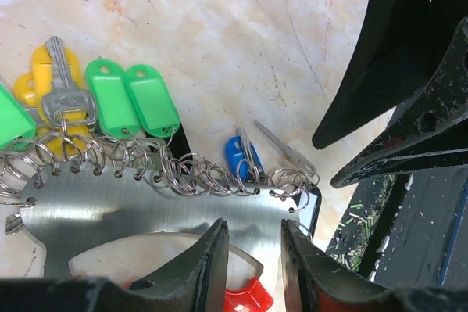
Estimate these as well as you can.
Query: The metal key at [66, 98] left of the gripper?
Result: yep
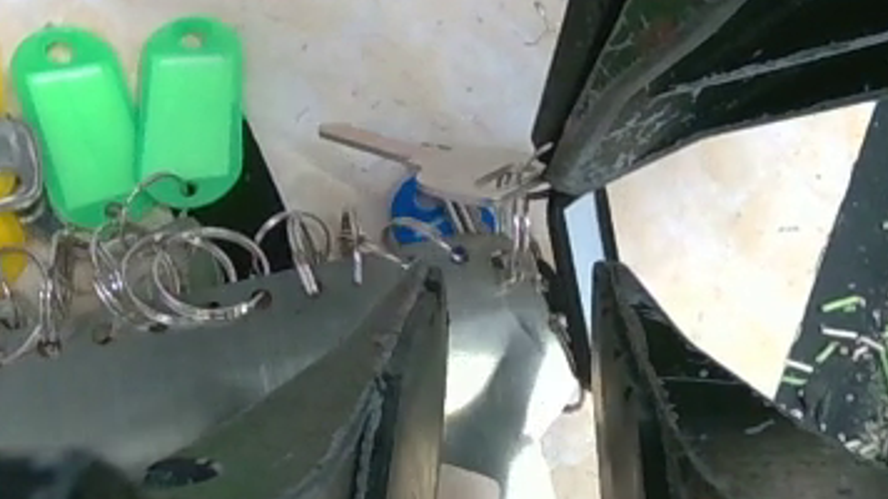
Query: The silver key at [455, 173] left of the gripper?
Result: yep
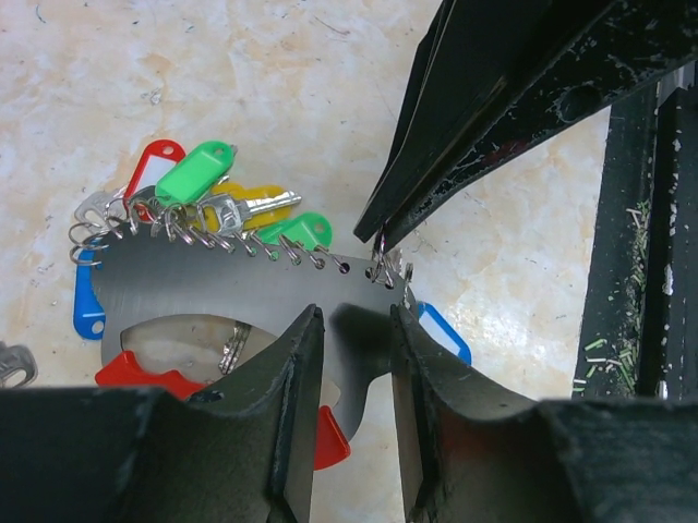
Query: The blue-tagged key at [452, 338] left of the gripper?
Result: nope
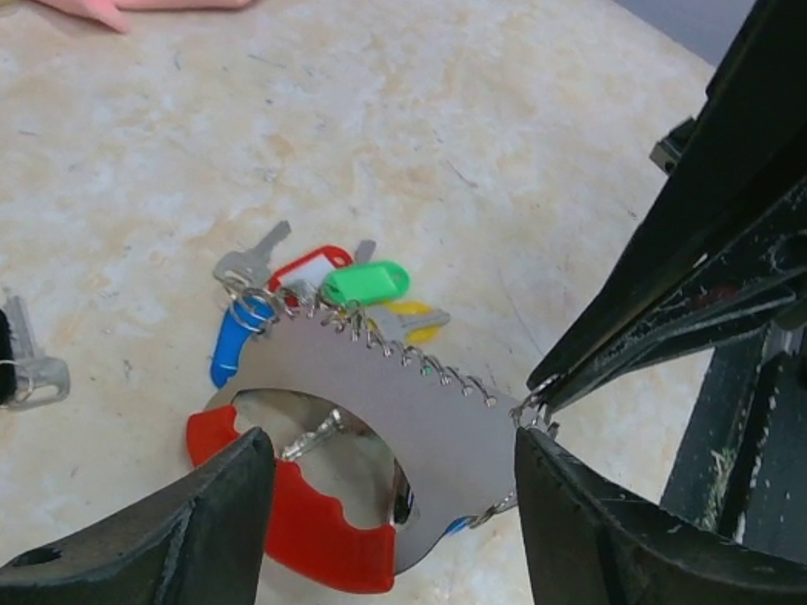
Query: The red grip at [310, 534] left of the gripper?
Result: yep
